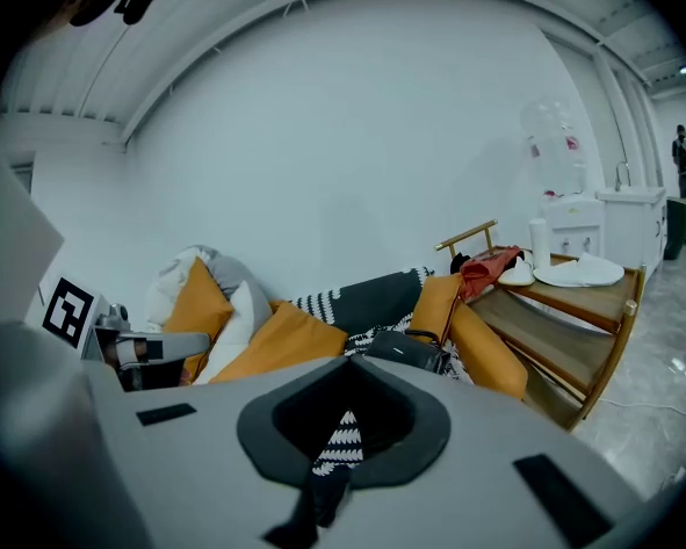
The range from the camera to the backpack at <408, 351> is 474 mm.
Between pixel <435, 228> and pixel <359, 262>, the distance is 431 mm.
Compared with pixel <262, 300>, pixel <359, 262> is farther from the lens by 142 mm.
